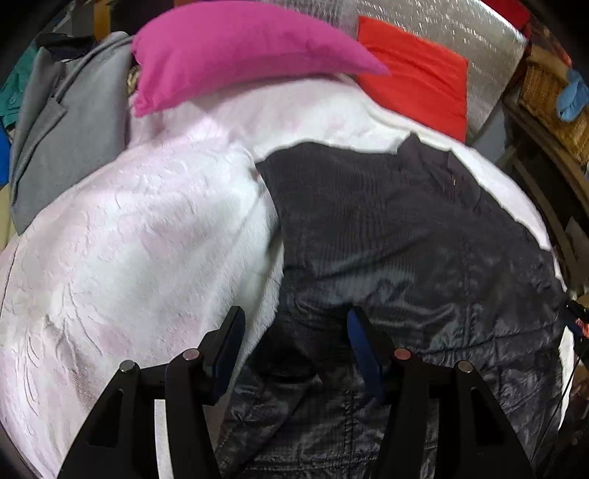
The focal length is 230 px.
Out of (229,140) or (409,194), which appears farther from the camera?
(229,140)

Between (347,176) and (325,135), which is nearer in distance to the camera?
(347,176)

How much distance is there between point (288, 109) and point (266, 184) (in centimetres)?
20.2

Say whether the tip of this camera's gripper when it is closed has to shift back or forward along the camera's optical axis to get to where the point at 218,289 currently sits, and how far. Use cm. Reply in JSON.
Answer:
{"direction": "forward", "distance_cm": 2.3}

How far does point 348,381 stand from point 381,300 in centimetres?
5.8

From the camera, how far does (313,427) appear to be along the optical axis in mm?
111

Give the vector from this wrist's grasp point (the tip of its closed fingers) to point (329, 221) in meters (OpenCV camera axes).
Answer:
(0.025, -0.057, 0.025)

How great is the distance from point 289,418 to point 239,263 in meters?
0.115

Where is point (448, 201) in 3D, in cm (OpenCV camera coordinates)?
(20.4, -6.9, 24.2)

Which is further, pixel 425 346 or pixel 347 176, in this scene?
pixel 347 176

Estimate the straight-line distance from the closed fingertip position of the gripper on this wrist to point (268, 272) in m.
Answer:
0.057

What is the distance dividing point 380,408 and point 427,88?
0.737m

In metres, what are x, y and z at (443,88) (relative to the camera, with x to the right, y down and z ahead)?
(0.451, -0.498, 0.433)

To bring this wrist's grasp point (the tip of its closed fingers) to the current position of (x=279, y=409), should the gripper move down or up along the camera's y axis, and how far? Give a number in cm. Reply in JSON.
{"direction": "down", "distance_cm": 5.7}

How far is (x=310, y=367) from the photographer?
0.126 m

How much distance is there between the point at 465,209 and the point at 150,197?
15.81 inches

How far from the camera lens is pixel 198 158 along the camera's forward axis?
0.257 meters

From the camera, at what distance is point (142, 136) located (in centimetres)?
29.3

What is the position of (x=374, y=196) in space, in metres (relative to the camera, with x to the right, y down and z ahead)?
(0.067, -0.048, 0.176)

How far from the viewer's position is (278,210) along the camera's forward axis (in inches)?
6.62

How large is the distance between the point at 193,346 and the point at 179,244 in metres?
0.089

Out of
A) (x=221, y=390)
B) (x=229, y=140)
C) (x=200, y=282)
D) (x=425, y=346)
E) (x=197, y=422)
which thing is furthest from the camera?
(x=229, y=140)

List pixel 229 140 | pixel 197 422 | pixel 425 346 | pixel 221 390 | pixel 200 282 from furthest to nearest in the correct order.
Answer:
pixel 229 140 → pixel 200 282 → pixel 425 346 → pixel 221 390 → pixel 197 422

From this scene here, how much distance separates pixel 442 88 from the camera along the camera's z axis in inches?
17.02

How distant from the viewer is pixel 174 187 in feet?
0.718

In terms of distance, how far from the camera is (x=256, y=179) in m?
0.229

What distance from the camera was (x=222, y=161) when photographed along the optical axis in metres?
0.245
